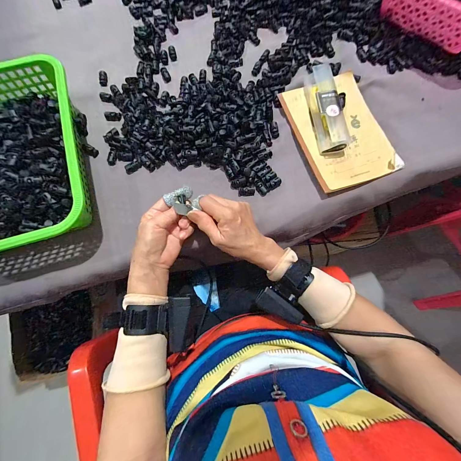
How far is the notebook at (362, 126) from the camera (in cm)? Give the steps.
Opposite edges: (300, 87), (351, 187)
Physical size ~ 19.7 cm
Apparent size = sqrt((351 - 300)**2 + (187 - 87)**2) = 112 px
Focal length ~ 230 px
Distance from the camera = focal length * physical size / apparent size = 230 * 19.7 / 112 = 40.5 cm
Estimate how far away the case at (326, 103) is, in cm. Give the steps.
Opposite edges: (314, 65), (336, 152)
Physical size ~ 15.4 cm
Apparent size = sqrt((336 - 314)**2 + (152 - 65)**2) = 90 px
Distance from the camera = focal length * physical size / apparent size = 230 * 15.4 / 90 = 39.4 cm
